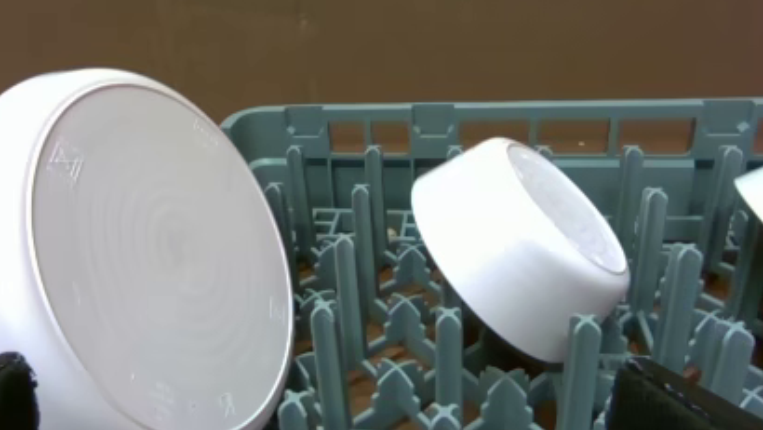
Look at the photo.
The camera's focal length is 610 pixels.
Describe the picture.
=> White round dishes are propped upside down or on their sides in a grey-green plastic rack with upright prongs, in front of a brown surface.
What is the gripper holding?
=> Nothing visible
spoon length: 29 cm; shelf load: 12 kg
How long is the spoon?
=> The spoon is 29 cm long.
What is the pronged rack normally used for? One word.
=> Drying
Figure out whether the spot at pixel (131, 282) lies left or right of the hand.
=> Easy: left.
